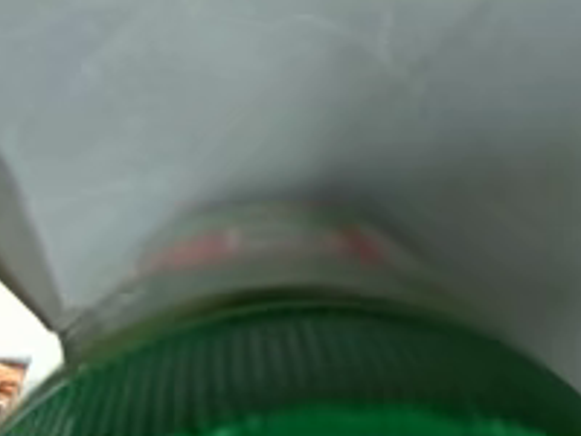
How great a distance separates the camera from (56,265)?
0.141m

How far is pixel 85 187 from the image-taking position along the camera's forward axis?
14.0 cm

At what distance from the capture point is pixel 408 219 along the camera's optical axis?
5.61 inches

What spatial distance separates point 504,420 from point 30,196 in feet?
0.322

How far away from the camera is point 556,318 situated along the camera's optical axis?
145mm

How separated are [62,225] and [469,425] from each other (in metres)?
0.097

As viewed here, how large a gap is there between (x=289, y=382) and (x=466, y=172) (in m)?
0.090

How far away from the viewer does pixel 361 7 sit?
13.7 cm

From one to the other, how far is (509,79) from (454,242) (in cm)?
2.6

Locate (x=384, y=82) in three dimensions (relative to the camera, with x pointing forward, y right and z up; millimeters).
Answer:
(139, 14, 20)

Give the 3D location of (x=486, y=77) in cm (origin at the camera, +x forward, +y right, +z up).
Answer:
(13.9, 3.0, 2.1)

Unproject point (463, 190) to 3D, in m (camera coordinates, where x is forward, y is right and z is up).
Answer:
(0.142, 0.026, 0.004)

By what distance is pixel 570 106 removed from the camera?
140 mm

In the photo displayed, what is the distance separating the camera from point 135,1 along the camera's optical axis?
5.35 inches

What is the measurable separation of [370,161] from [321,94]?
0.012 m

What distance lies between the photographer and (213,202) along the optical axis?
0.462 feet

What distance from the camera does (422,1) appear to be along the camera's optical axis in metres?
0.137
